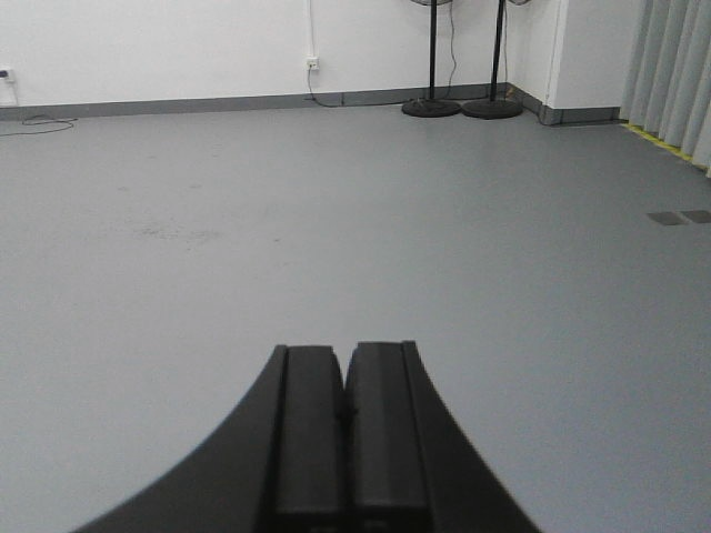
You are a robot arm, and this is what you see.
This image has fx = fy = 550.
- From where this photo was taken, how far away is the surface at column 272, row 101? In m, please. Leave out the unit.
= 3.77
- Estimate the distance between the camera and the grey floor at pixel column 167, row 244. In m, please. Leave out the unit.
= 2.07
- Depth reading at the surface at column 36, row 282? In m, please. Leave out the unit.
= 1.86
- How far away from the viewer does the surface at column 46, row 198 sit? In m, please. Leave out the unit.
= 2.51
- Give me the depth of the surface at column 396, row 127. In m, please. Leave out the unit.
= 3.30
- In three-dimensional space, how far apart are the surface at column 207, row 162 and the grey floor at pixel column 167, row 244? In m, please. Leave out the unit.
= 0.91
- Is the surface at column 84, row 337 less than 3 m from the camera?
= yes
